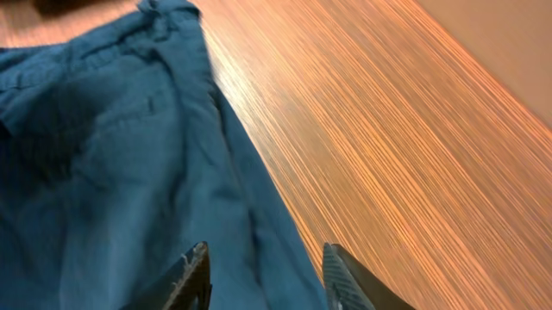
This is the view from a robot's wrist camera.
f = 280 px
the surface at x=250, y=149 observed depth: 8.2 in
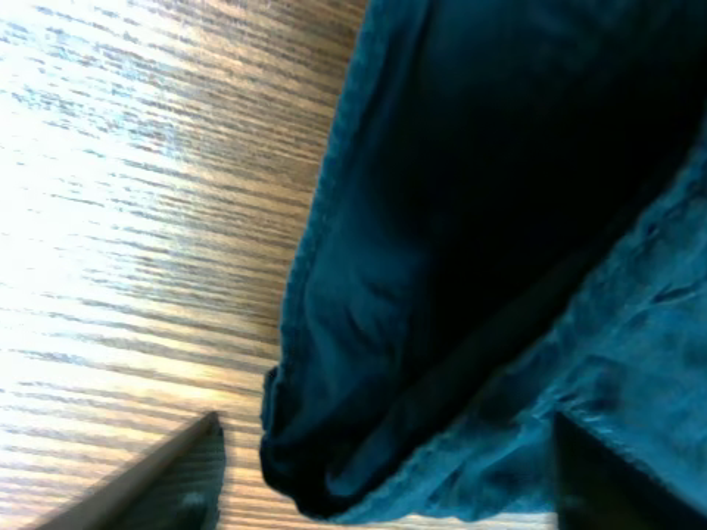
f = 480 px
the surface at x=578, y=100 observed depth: 3.3 in
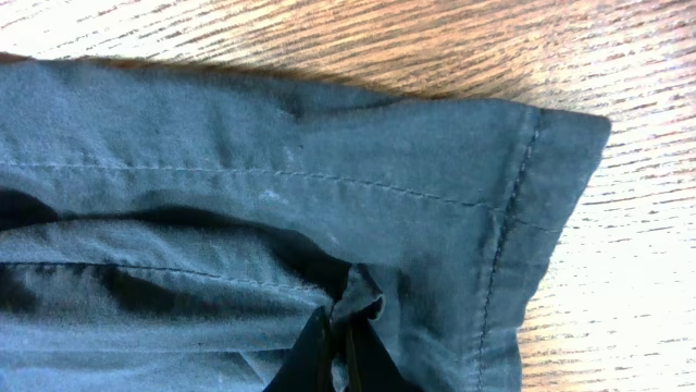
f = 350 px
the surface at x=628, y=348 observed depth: 3.6 in
